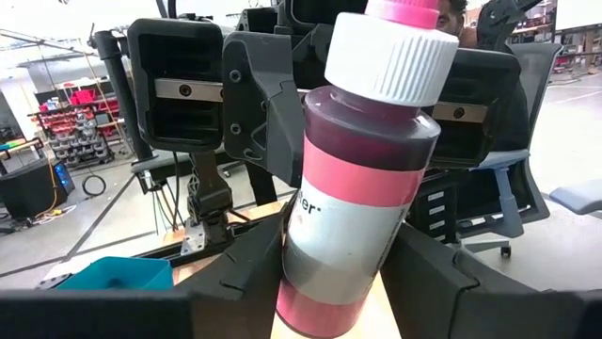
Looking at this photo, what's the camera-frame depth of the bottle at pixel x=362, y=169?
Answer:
Around 70 mm.
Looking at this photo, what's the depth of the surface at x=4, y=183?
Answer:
Around 3316 mm.
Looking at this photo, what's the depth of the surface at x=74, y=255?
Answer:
Around 2605 mm.
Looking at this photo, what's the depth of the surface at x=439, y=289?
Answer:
Around 64 mm.
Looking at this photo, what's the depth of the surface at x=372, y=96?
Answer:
Around 66 mm.
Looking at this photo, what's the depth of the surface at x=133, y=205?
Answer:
Around 3465 mm.
